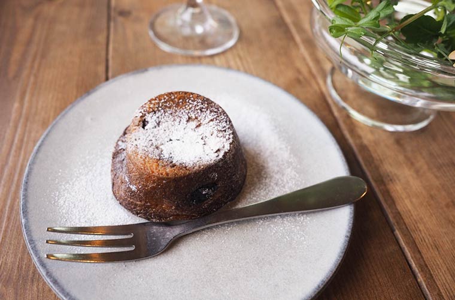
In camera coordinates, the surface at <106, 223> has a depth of 32.5cm.
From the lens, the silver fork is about 32.1cm away.
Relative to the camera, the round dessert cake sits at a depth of 32.3cm.
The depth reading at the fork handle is 33.6cm.
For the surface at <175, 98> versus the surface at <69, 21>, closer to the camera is the surface at <175, 98>.
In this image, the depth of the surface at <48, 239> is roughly 31.0cm.
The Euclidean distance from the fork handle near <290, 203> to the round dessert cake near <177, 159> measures 6.3cm.
